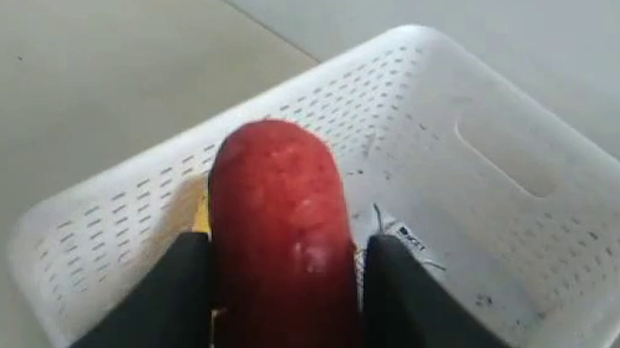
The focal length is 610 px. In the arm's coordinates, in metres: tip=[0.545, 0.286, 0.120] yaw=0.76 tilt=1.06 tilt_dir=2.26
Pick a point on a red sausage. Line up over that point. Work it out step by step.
Red sausage: at (285, 233)
Where the gripper would land: (292, 279)
Offset right in the picture ~ -0.004 m
Offset up in the picture ~ -0.003 m
Picture right, in the arm's axes = (cos(yaw), sin(yaw)) = (cos(0.76), sin(0.76)) = (0.725, 0.689)
Picture up, in the arm's axes = (-sin(yaw), cos(yaw)) = (-0.689, 0.725)
Move = offset right * picture right + offset up * picture up = -0.004 * (0.725, 0.689) + (-0.003) * (-0.689, 0.725) = (-0.001, -0.005) m
New position = tip + move = (0.545, 0.286) + (-0.001, -0.005) = (0.544, 0.281) m
Length of the move = sqrt((-0.001)**2 + (-0.005)**2) = 0.005 m
Lined up to begin with (within 0.02 m)? 0.005 < 0.02, so yes
